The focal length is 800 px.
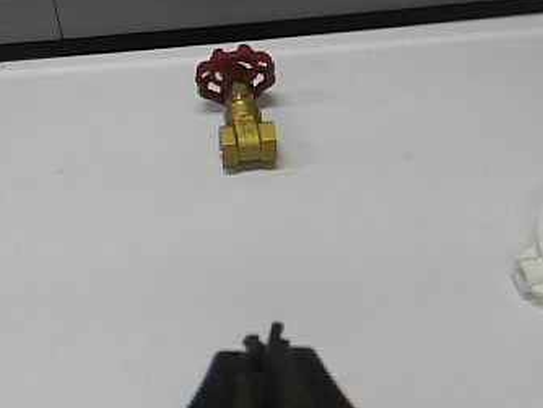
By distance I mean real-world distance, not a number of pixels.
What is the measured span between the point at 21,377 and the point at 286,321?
0.135m

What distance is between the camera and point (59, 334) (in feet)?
1.334

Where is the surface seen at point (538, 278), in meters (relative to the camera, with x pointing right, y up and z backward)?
(0.138, -0.039, -0.414)

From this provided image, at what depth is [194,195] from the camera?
18.69 inches

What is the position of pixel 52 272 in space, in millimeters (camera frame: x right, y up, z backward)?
(-120, -37, -435)

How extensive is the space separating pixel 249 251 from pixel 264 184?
0.053m

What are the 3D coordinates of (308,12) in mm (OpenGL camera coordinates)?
(26, 139, -581)

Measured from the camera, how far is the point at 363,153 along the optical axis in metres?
0.499

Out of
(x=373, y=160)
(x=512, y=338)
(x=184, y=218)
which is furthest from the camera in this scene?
(x=373, y=160)

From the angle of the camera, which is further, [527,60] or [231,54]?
[527,60]

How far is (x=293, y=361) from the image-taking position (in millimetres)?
117

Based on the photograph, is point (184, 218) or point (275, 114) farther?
point (275, 114)

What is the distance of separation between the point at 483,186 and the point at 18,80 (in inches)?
12.46

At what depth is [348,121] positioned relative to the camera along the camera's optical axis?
1.709 feet

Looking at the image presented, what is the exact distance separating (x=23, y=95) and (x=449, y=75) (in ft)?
0.951

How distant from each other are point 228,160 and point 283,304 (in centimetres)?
10.6

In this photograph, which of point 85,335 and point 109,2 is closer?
point 85,335

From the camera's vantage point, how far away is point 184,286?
428 millimetres

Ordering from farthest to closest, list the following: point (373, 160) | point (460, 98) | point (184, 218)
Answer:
point (460, 98) → point (373, 160) → point (184, 218)

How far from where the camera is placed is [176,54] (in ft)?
1.867

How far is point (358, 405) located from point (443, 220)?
132 millimetres

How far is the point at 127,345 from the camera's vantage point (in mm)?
402

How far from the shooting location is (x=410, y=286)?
0.428 meters
